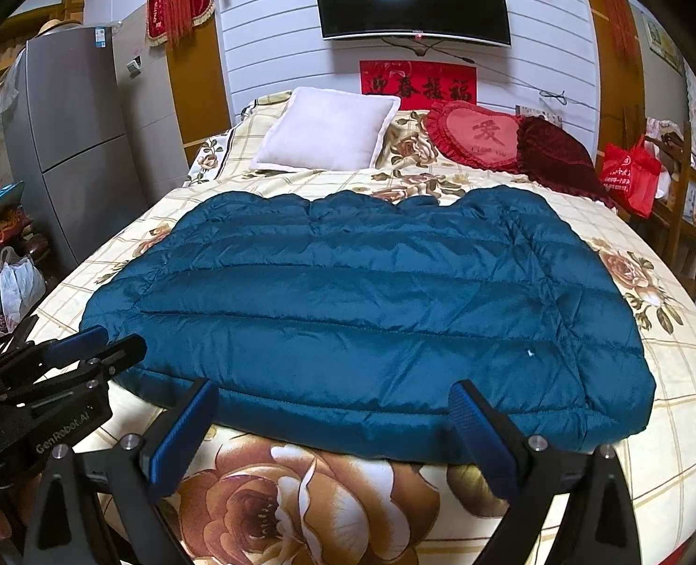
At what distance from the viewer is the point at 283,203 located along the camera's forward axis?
1.105ft

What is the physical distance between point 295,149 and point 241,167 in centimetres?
25.0

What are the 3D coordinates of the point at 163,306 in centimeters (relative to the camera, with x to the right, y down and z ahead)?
(-16.4, 1.9, 21.6)

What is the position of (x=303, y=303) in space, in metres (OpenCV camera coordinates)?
(-0.030, 0.014, 0.191)

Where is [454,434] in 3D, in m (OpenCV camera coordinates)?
(0.062, 0.085, 0.139)

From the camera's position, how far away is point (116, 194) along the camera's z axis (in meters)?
1.04

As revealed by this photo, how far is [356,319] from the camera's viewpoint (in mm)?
182

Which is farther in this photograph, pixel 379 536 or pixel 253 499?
pixel 253 499

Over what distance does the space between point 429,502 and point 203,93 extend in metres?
1.61

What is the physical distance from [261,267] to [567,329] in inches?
9.63

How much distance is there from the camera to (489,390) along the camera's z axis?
14.2 cm

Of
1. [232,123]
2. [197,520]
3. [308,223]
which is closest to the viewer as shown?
[197,520]

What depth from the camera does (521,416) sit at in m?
0.13

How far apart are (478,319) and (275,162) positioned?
0.83 m

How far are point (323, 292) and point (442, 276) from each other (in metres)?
0.09

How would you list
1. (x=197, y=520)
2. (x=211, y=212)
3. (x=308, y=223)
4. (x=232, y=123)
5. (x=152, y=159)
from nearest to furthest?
(x=197, y=520) → (x=308, y=223) → (x=211, y=212) → (x=232, y=123) → (x=152, y=159)

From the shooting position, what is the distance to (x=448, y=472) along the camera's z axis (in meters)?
0.16

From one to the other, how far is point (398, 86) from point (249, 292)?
116.7 cm

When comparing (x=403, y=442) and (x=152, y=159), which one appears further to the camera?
(x=152, y=159)

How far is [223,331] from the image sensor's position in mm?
184

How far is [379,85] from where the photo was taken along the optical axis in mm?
985

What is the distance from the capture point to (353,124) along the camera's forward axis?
802 millimetres

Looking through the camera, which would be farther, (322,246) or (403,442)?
(322,246)
